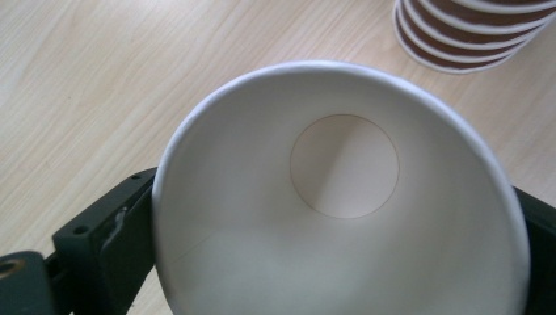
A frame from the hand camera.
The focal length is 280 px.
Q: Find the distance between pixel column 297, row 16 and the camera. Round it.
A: The depth is 22 cm.
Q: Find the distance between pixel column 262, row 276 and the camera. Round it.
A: The depth is 11 cm.
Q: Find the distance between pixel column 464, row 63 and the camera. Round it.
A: The depth is 18 cm.
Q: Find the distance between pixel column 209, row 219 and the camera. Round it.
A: The depth is 10 cm.
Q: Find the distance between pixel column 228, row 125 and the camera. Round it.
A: The depth is 8 cm.
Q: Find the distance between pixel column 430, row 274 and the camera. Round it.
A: The depth is 9 cm.
